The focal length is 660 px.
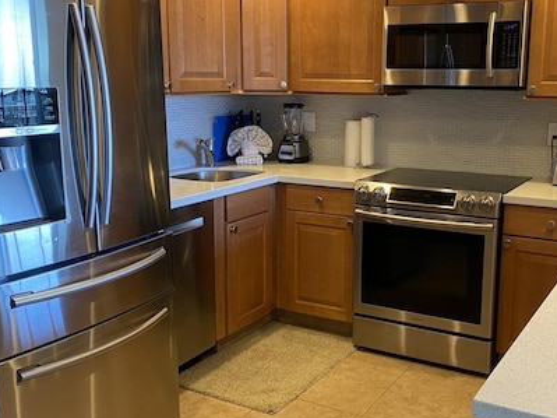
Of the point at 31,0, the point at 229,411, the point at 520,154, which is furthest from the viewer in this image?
the point at 520,154

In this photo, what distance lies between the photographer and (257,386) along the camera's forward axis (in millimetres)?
3048

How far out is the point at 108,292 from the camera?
2217 millimetres

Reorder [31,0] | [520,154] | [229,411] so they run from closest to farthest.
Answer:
1. [31,0]
2. [229,411]
3. [520,154]

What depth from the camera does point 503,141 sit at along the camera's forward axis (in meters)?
3.43

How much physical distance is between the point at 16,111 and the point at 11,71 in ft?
0.35

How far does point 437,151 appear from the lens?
3.63 meters

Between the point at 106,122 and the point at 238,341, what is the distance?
176 centimetres

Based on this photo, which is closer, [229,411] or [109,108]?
[109,108]

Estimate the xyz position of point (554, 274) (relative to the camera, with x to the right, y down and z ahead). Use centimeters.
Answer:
(123, 29, 287)

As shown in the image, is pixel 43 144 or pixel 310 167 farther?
pixel 310 167

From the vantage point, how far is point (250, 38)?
3543 millimetres

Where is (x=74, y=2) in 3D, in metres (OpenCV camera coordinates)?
(-0.60, -0.61, 1.99)

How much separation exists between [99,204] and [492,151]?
2.19 metres

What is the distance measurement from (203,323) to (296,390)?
1.79 feet

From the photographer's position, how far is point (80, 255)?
2.10m

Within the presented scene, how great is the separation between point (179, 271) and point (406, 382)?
117 cm

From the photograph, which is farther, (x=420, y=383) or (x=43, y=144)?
(x=420, y=383)

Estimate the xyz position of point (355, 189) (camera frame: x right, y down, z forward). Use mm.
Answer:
(383, -97, 3268)

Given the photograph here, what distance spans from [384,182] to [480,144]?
665 mm

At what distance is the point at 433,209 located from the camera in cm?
304

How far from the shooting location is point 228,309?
3.33 meters

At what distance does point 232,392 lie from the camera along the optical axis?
3.00 m
